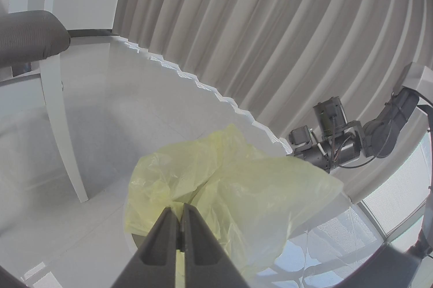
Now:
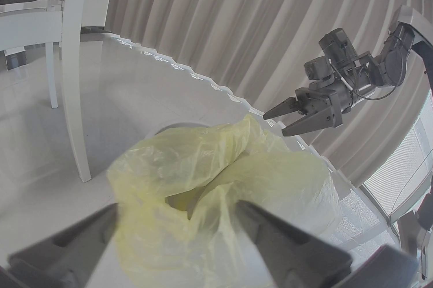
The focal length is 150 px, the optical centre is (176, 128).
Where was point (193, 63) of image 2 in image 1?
[199, 72]
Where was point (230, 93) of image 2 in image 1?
[234, 105]
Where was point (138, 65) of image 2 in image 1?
[143, 73]
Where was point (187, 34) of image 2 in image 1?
[194, 43]
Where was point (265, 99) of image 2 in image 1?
[270, 113]
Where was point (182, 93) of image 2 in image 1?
[185, 106]
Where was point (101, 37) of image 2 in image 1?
[109, 40]
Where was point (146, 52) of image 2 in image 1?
[153, 57]
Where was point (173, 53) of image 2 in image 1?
[180, 61]
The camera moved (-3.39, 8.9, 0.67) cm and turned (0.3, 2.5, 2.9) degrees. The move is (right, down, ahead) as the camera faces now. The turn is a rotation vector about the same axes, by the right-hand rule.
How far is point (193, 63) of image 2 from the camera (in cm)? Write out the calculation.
In image 1: (199, 72)
Lens distortion: small
Without the rotation = (199, 72) rotated by (-0.3, -2.5, -2.9) degrees = (189, 72)
Shift in y = 72 − 63 = 9 px, too small to triangulate
Depth ≈ 136.2 cm
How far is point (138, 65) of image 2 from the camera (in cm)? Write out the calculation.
In image 1: (143, 73)
Lens distortion: too large to triangulate
Depth ≈ 112.9 cm
